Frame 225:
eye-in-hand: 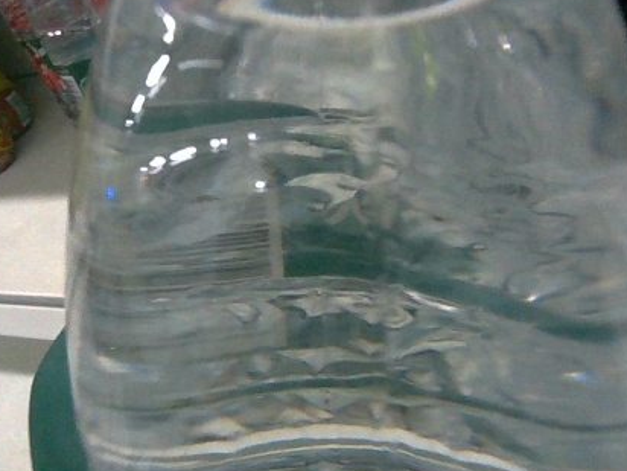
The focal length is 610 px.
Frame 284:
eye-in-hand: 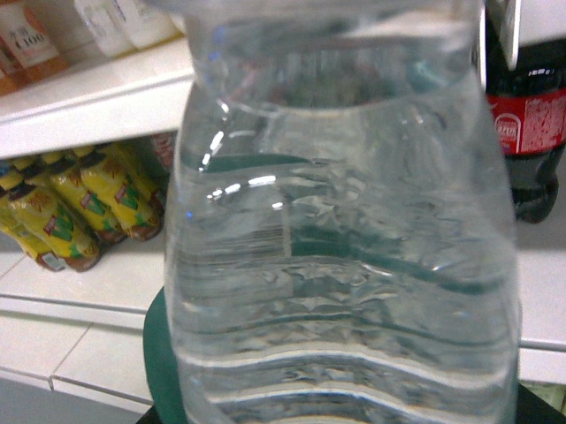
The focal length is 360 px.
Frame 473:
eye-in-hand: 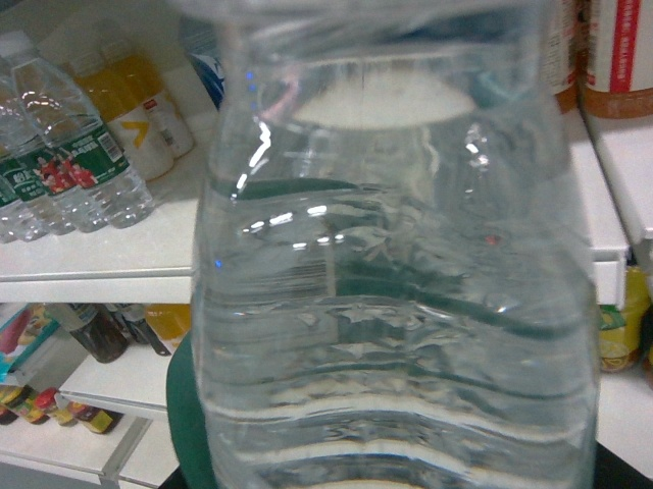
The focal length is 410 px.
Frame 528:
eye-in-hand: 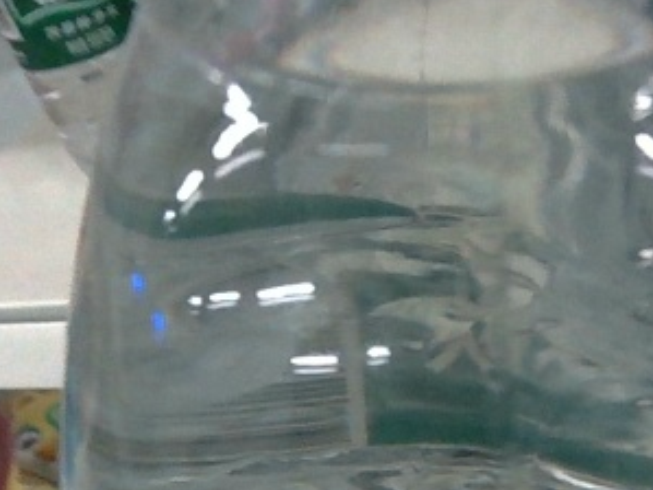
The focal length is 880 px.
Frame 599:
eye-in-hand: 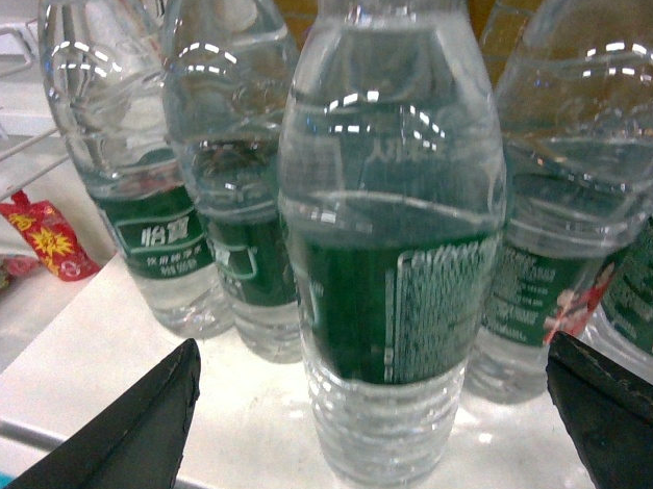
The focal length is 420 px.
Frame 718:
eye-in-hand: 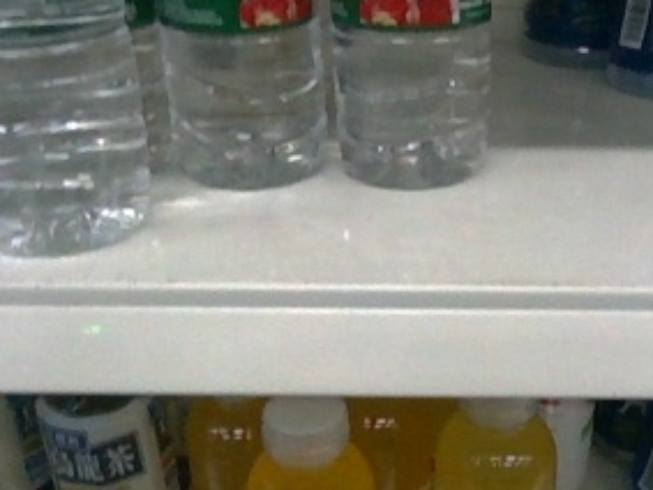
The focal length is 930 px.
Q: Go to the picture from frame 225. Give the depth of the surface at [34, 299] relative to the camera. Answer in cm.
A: 43.0
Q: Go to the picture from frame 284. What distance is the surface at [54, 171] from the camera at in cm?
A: 59.3
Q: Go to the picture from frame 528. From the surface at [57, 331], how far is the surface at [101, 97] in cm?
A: 10.2
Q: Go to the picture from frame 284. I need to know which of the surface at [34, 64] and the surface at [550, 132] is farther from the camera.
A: surface at [34, 64]
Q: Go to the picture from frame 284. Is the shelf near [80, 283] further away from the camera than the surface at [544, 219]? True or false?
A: True.
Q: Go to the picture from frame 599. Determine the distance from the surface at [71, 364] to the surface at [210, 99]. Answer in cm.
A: 21.4
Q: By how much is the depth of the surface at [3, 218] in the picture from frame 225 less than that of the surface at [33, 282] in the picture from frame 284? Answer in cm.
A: 15.9
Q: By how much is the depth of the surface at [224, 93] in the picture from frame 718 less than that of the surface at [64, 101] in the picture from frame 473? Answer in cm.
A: 7.0
